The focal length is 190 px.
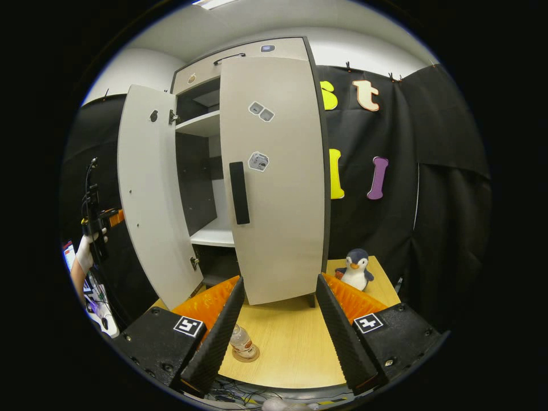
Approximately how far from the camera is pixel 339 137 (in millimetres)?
991

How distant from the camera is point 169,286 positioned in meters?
0.545

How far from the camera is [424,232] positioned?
1027 millimetres

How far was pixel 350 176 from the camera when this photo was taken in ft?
3.467

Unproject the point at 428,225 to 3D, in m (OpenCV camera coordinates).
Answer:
(1.108, 0.125, 0.997)

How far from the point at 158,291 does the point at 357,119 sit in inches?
54.24

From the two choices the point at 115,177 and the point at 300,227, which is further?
the point at 115,177

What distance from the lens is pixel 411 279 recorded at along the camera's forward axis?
1.093 meters

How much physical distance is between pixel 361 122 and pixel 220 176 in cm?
90.1

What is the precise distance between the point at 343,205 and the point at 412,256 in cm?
79.4

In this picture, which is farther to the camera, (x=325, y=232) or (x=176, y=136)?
(x=176, y=136)

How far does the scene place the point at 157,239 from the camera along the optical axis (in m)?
0.529

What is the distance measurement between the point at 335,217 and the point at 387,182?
449mm

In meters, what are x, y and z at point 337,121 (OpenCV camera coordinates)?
(0.376, -0.574, 0.969)

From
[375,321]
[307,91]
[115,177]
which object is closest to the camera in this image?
[375,321]

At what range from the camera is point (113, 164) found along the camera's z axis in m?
0.766

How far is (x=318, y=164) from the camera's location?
1.445 ft

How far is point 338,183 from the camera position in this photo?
1.058 m

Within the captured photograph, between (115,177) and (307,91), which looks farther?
(115,177)

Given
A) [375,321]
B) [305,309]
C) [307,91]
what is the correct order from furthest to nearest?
[305,309] → [307,91] → [375,321]

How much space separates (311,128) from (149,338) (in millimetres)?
492

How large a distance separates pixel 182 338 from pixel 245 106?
1.615ft

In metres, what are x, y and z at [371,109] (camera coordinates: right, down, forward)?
(0.625, -0.721, 0.944)
